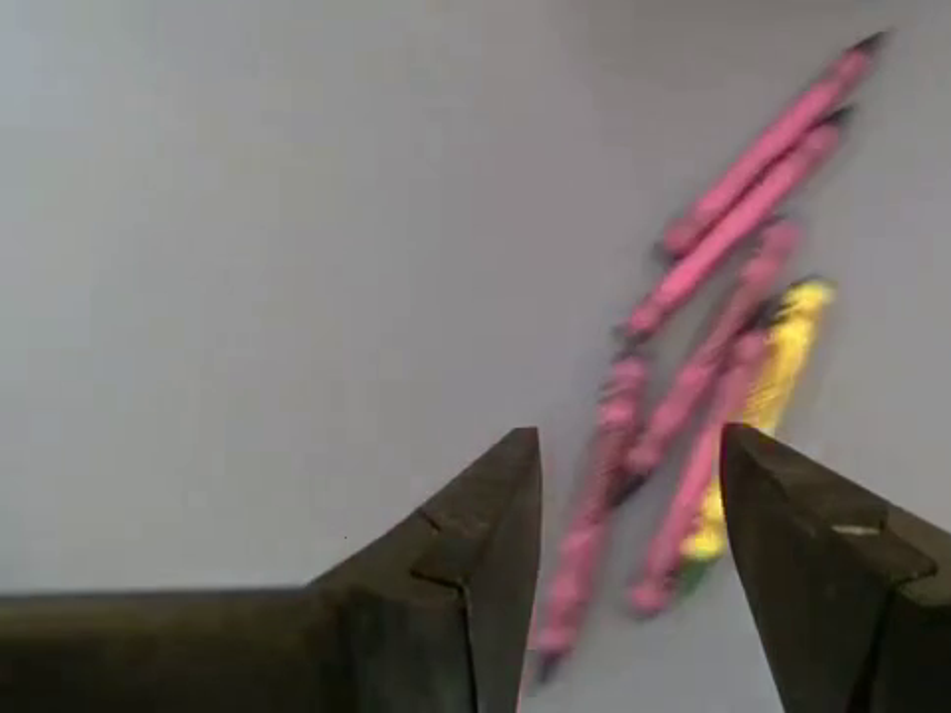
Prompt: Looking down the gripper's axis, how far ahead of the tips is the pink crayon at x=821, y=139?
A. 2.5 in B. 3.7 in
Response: B

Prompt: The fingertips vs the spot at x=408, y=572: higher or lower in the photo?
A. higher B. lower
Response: A

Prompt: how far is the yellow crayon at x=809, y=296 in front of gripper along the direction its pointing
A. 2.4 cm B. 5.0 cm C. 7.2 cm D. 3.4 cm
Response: C

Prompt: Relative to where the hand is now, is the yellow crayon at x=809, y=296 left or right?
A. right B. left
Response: A

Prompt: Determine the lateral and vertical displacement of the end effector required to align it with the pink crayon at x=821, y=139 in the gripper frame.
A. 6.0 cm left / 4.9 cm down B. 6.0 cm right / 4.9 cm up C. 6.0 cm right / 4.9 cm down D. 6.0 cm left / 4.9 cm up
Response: B

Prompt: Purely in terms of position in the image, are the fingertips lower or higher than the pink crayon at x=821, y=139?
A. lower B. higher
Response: A

